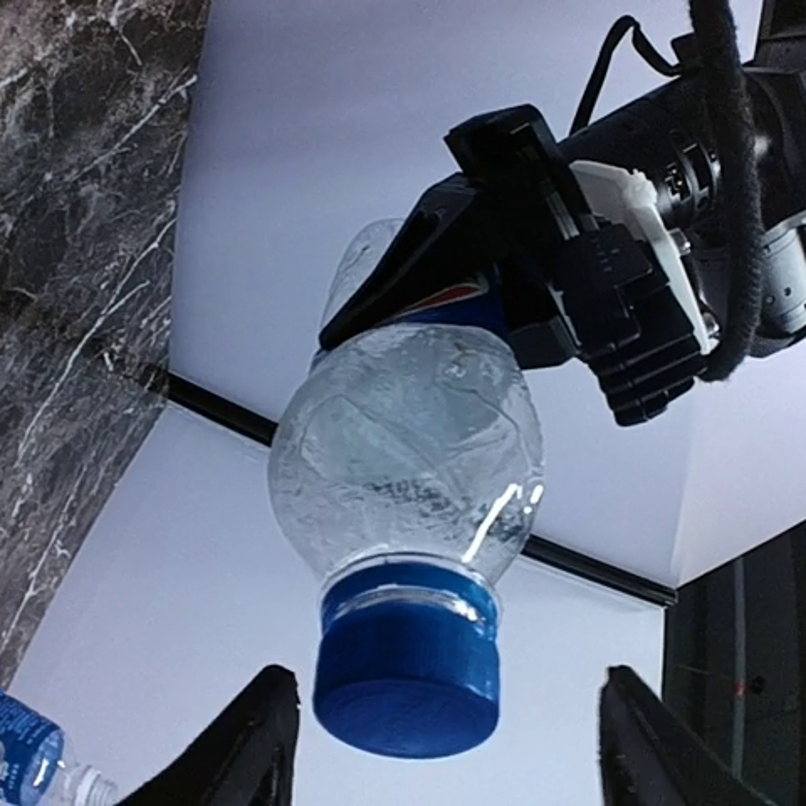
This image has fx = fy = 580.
Vertical direction in the photo, the blue-labelled bottle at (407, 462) to the blue cap at (407, 670): down.
the depth move for the blue-labelled bottle to reach the blue cap at (407, 670), relative to the camera, is closer
